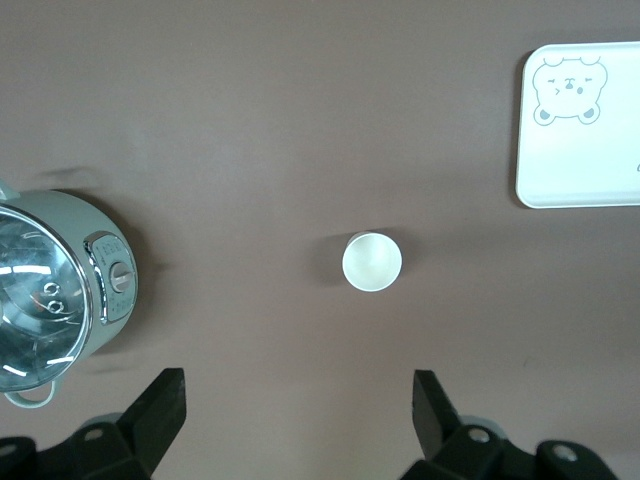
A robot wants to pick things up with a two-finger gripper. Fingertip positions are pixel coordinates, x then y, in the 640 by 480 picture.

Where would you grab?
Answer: [[339, 270], [398, 241]]

